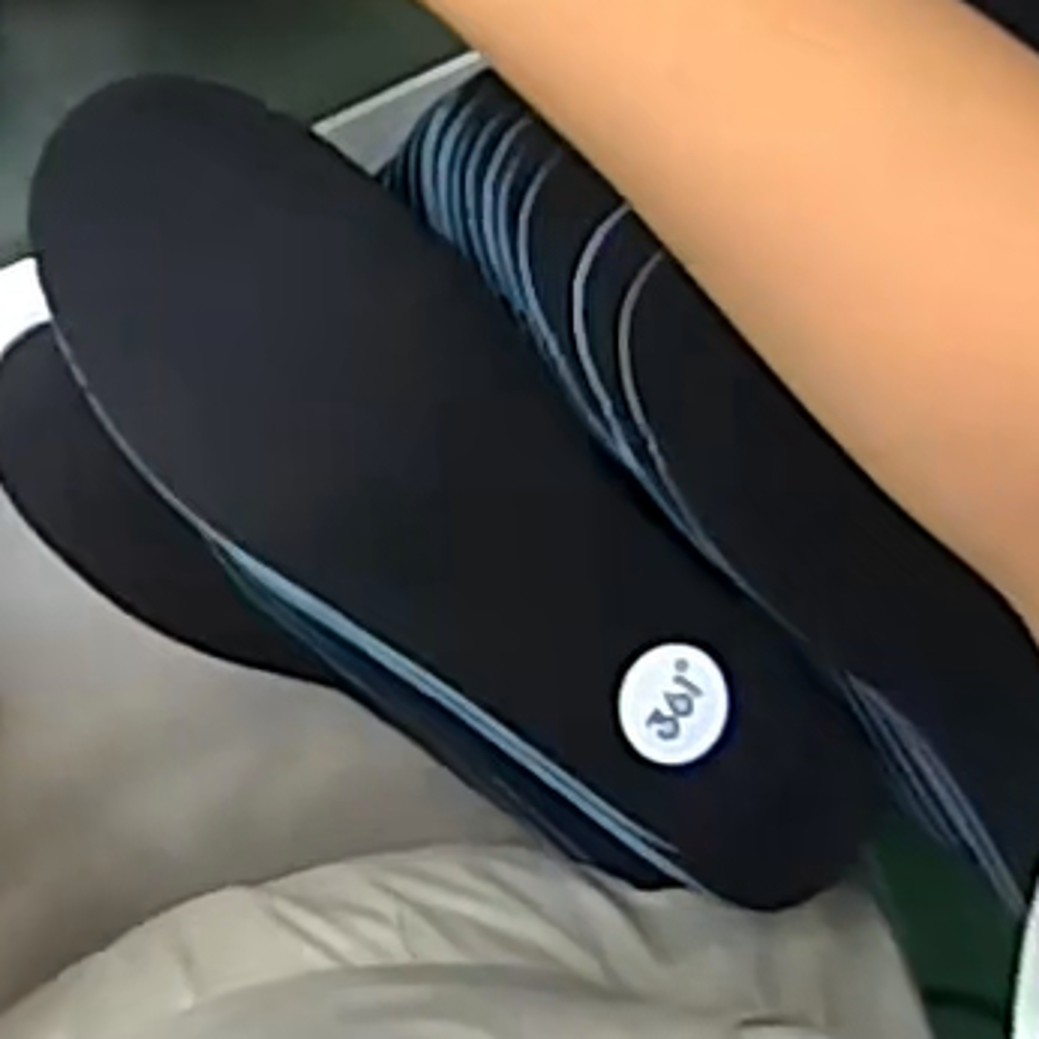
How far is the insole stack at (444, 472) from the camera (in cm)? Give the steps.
Endpoints: (53, 132), (817, 896)
Real size ≈ 24.4 cm
Size in the image = √((817 − 53)² + (896 − 132)²) = 1080 px
Focal length ≈ 1770 px
Depth = focal length × real size ÷ size in the image = 1770 × 24.4 ÷ 1080 = 40.0 cm
